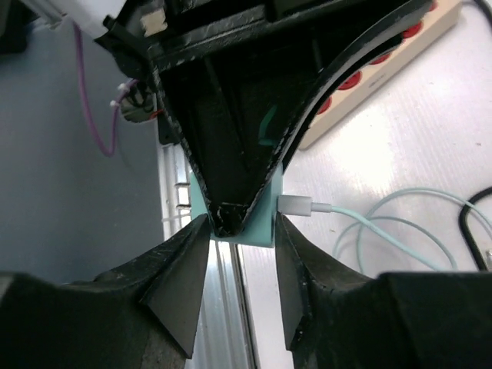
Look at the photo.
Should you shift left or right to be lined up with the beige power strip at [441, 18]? right
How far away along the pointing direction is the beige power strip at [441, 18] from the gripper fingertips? 280 millimeters
